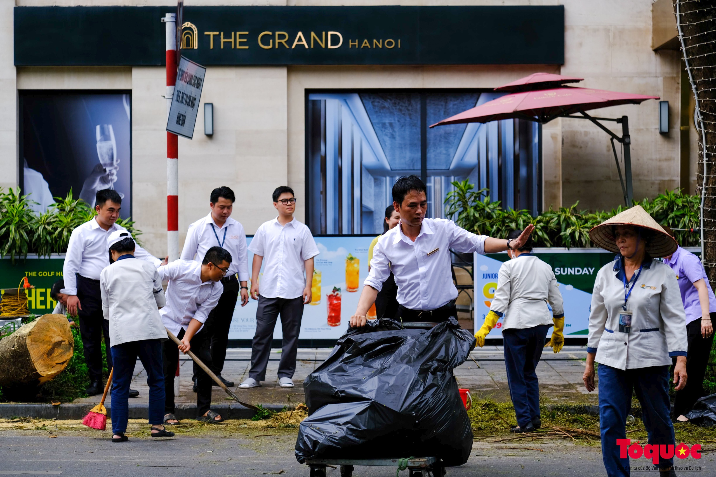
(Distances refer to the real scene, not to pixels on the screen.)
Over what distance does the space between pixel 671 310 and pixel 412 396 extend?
1733 mm

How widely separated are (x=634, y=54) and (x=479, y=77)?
8.45ft

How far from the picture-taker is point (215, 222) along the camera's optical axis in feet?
51.6

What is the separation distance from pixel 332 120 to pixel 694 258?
1245 centimetres

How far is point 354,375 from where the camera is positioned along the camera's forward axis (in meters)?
8.53

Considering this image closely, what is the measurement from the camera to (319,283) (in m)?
20.7

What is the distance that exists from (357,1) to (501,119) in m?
4.03

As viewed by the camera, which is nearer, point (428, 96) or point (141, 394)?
point (141, 394)

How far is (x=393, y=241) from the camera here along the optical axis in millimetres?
10398

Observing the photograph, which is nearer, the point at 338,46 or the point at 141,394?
the point at 141,394

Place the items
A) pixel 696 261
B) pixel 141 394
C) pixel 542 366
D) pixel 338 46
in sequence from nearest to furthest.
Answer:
pixel 696 261 → pixel 141 394 → pixel 542 366 → pixel 338 46

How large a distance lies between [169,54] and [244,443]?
479cm

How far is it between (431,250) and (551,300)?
9.93 feet

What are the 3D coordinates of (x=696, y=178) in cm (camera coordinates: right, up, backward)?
(528, 93, -2253)

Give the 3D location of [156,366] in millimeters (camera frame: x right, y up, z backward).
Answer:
(-1703, -1082, -12172)

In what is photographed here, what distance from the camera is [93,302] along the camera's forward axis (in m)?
15.3

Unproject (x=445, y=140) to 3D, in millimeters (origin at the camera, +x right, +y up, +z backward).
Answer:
(1496, 1663, -24531)

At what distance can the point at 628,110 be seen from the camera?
78.0ft

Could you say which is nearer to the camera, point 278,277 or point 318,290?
point 278,277

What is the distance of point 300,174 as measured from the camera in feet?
79.3

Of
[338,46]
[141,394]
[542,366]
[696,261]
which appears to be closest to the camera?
[696,261]

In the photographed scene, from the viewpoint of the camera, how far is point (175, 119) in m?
14.7

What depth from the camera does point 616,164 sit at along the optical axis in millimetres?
23766
